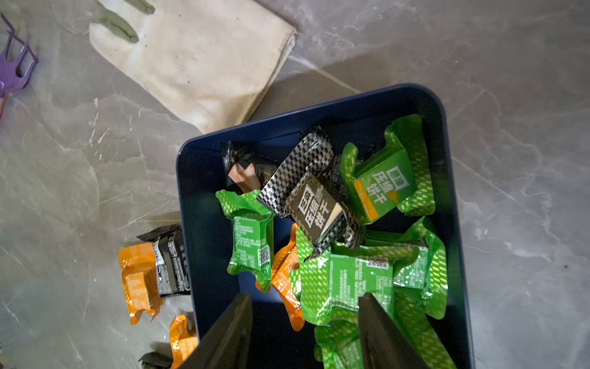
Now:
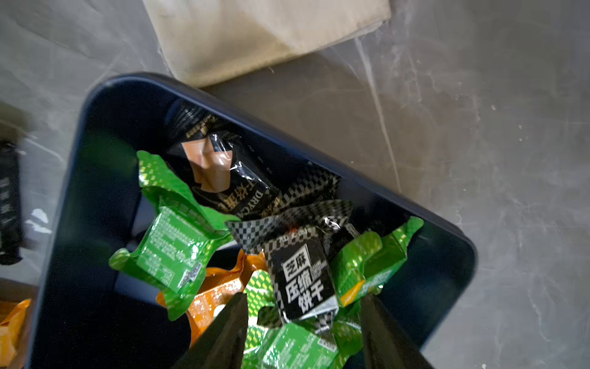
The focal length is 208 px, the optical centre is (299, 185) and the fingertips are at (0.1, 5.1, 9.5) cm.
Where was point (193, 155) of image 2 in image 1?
[235, 177]
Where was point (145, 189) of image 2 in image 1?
[228, 216]
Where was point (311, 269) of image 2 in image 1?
[315, 197]
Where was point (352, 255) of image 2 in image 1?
[344, 171]
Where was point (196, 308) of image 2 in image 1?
[281, 285]
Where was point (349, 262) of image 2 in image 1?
[345, 177]
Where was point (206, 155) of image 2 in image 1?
[241, 173]
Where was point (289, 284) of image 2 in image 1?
[306, 216]
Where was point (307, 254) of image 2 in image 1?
[310, 189]
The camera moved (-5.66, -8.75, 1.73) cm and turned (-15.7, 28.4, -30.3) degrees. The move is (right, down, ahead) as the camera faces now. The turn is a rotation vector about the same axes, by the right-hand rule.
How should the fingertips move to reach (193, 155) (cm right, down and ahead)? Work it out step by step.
Match in image 1: (235, 177)
Lens distortion: small
Without the rotation = (235, 177) rotated by (15.7, -28.4, 30.3) degrees = (120, 23)
Shift in y = 23 - 155 = -132 px
Pixels from centre = 23 - 185 = -162 px
Depth = (focal length × move down - pixels from centre × move ahead) / shift = (208 × (-8.75) - (-162) × 1.73) / (-132) = (-1820 - (-280.26)) / (-132) = -1539.74 / (-132) = 11.7 cm
Right of the camera = (x - centre x) × depth / focal length = (193 - 299) × 11.7 / 208 = -6.0 cm
Down from the camera = (y - centre y) × depth / focal length = (155 - 185) × 11.7 / 208 = -1.7 cm
Offset = (right, down, depth) - fingertips = (-6.0, -1.7, 11.7) - (0.1, 5.1, 9.5) = (-6.1, -6.8, 2.2) cm
Would closing now pinch that exact spot? no
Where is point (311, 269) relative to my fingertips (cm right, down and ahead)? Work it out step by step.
Match in image 1: (315, 197)
Lens distortion: small
Without the rotation = (315, 197) rotated by (15.7, -28.4, 30.3) degrees = (217, 117)
Shift in y = 117 - 269 = -152 px
Pixels from centre = 117 - 185 = -68 px
Depth = (focal length × move down - pixels from centre × move ahead) / shift = (208 × (-8.75) - (-68) × 1.73) / (-152) = (-1820 - (-117.64)) / (-152) = -1702.36 / (-152) = 11.2 cm
Right of the camera ≈ 0.6 cm
Down from the camera ≈ 4.3 cm
Offset = (right, down, depth) - fingertips = (0.6, 4.3, 11.2) - (0.1, 5.1, 9.5) = (0.5, -0.8, 1.7) cm
Would closing now pinch that exact spot? no
